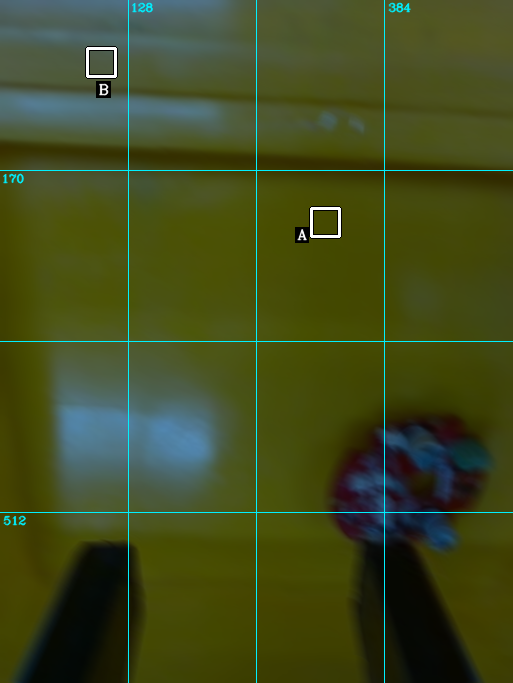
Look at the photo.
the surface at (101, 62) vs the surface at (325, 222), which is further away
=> the surface at (325, 222)
